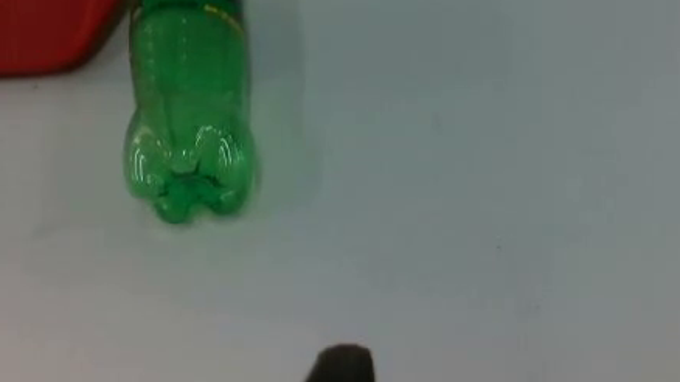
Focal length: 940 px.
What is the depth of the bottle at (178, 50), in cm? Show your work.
Real span ≈ 5.8 cm
Opposite edges: (131, 50), (246, 50)
Span in pixels = 246 − 131 = 115 px
Distance from the camera = focal length × real span ÷ span in pixels = 940 × 5.8 ÷ 115 = 47.4 cm
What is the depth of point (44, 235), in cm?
47.1
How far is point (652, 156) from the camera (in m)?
0.50
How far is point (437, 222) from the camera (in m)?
0.47
